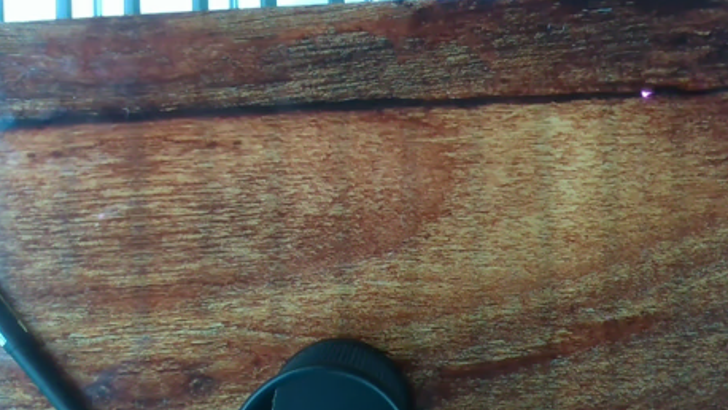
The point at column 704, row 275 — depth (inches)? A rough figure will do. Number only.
16

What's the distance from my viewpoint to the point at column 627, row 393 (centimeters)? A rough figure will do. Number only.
41

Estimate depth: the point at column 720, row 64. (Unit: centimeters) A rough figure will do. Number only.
41

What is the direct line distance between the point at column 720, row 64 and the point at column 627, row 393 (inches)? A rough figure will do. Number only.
8

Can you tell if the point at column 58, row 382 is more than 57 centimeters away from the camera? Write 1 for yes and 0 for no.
0

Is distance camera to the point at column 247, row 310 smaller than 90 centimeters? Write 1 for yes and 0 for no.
1

